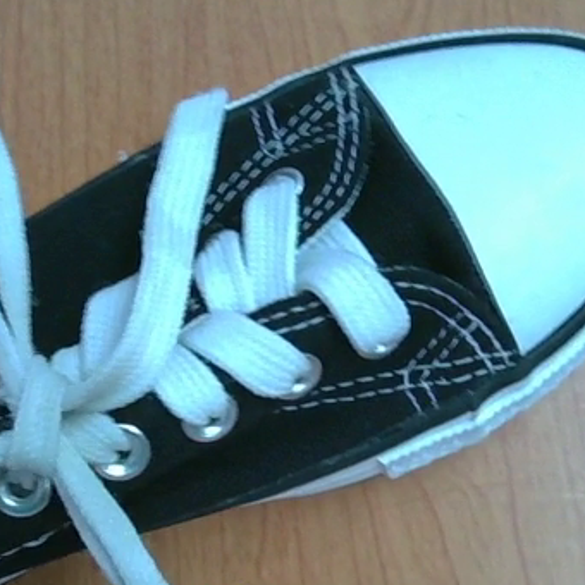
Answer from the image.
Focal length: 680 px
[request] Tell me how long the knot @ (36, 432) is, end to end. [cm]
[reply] 1.9 cm
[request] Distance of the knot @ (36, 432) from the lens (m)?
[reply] 0.105 m
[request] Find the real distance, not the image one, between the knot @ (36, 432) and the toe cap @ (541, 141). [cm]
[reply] 10.3 cm
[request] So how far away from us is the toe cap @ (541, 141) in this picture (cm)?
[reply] 12.3 cm
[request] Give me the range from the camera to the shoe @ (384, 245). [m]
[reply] 0.121 m
